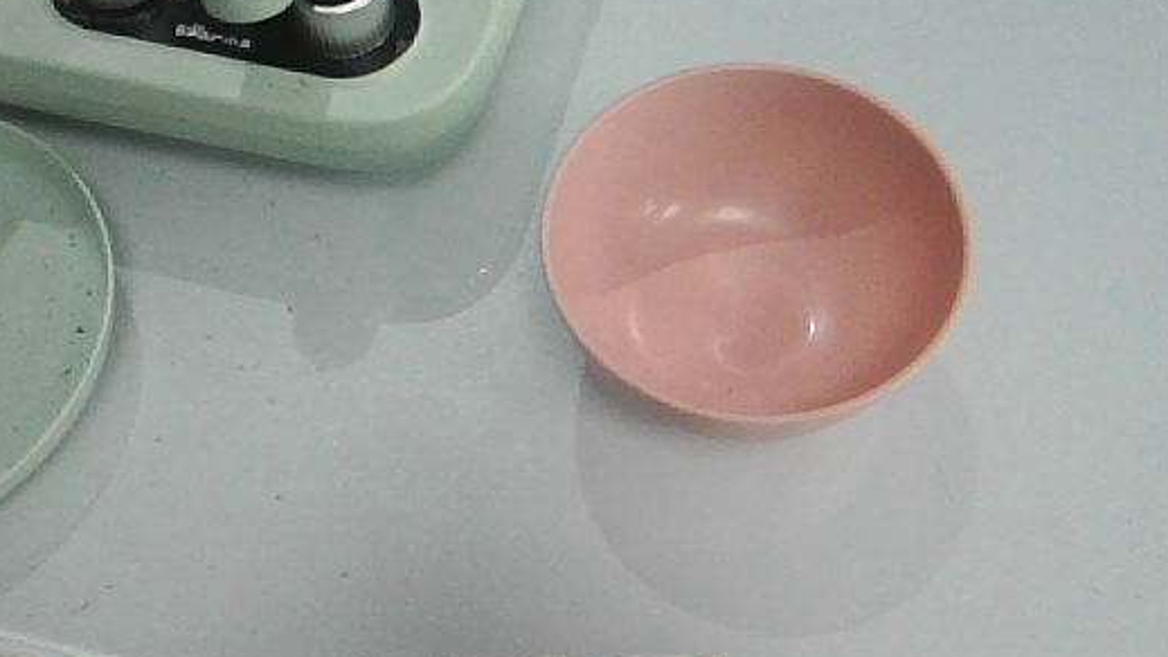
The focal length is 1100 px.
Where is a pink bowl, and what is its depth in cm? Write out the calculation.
Pixel: (755, 230)
Opposite edges: (570, 149), (939, 341)
Span in the image = sqrt((939 - 570)^2 + (341 - 149)^2) = 416 px
True span ≈ 13.8 cm
Distance = focal length * true span / span in the image = 1100 * 13.8 / 416 = 36.5 cm
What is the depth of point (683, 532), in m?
0.37
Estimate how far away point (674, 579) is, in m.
0.37
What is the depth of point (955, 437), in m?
0.38
